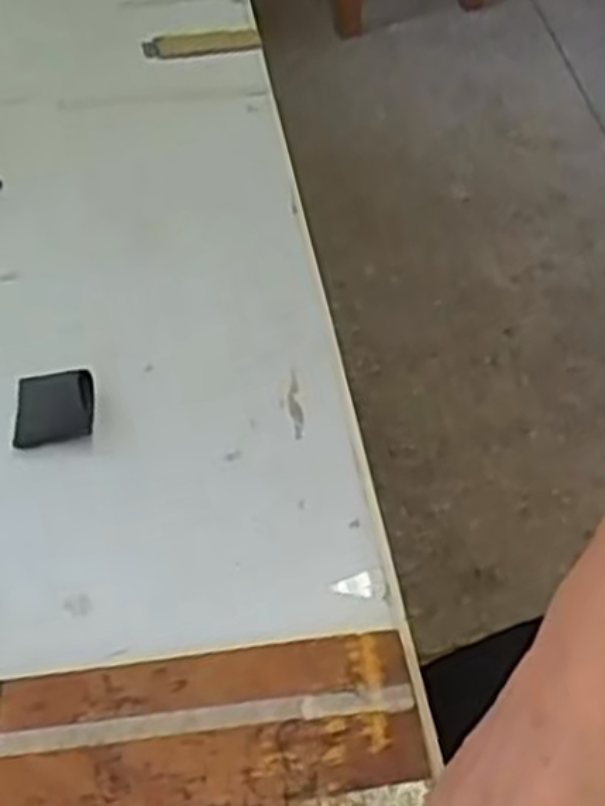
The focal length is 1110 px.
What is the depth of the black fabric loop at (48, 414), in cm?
51.4
